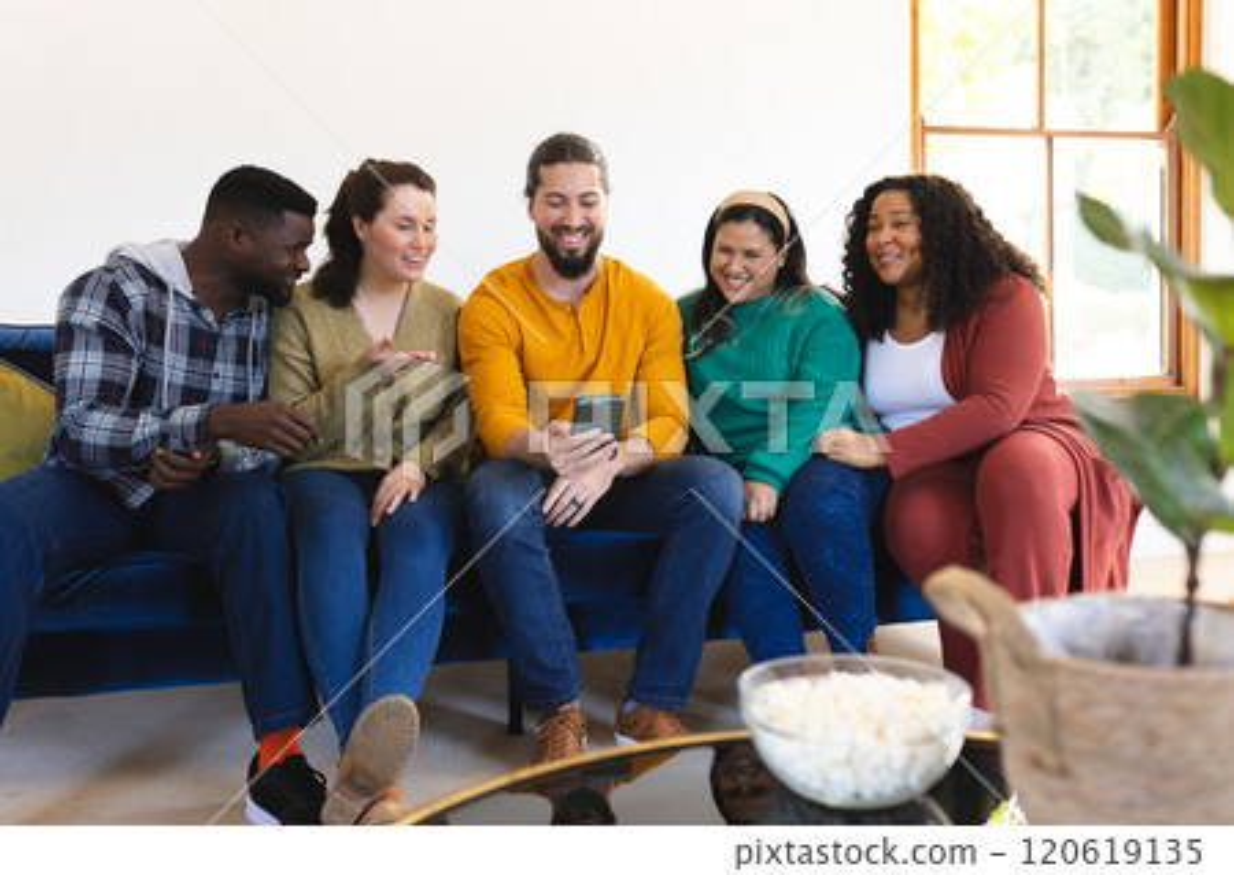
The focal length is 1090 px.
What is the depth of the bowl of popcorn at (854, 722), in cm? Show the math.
Edge pixels: (738, 709), (971, 715)
Actual size ≈ 18.0 cm
Size in the image = √((971 − 738)² + (715 − 709)²) = 233 px
Distance from the camera = focal length × actual size / size in the image = 1090 × 18.0 / 233 = 84.2 cm
